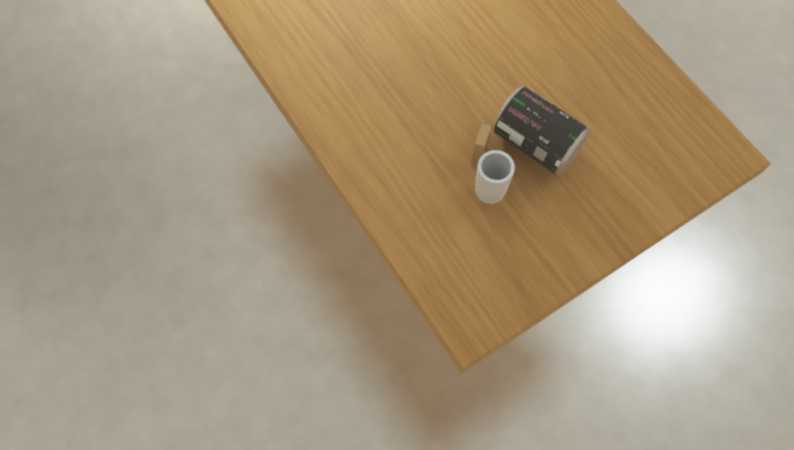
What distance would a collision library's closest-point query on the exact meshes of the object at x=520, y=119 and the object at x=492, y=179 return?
3.7 cm.
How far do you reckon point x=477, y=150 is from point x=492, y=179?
6.1 cm.
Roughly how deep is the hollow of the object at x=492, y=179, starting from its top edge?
6.6 cm.
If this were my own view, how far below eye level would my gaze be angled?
68°.
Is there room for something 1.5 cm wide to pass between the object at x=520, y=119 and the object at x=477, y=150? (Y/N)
N.
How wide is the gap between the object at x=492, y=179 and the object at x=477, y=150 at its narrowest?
1.3 cm.
